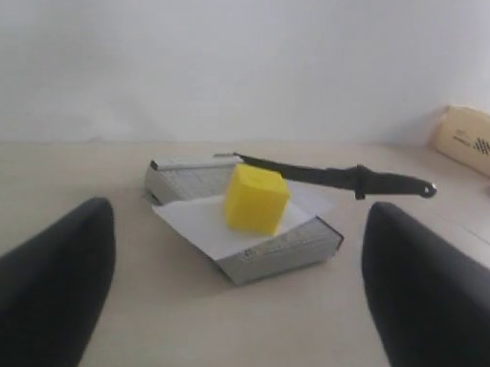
> how much further does the gripper need to advance to be level with the cube at [258, 192]
(in cm) Reply in plain English.
Looks like 38 cm.
> What about the paper at [198, 219], within 100 cm of the jaw tips? (yes/no)
yes
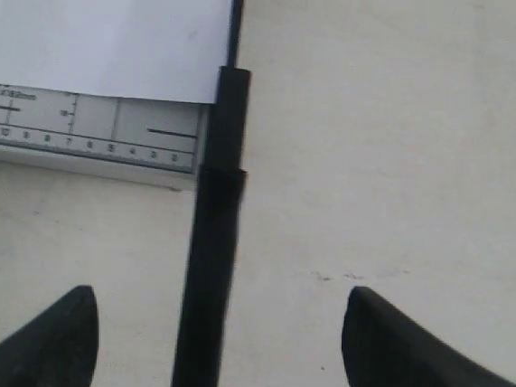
> how much further does the gripper need to advance to be level with the paper at [133, 49]
(in cm) Reply in plain English.
Looks like 13 cm.
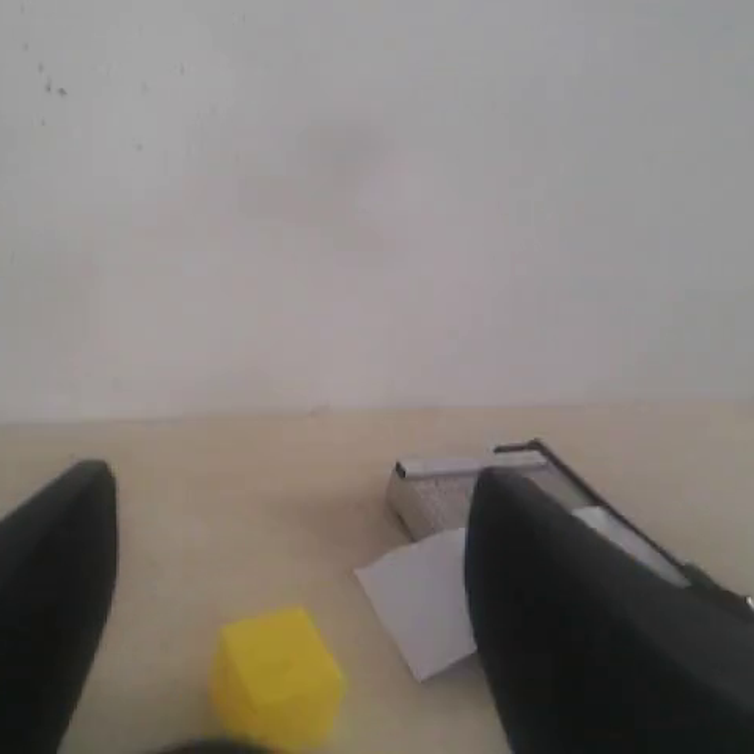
> how much further does the gripper need to advance to be level with the cube at [278, 682]
(in cm) Reply in plain English.
Looks like 25 cm.
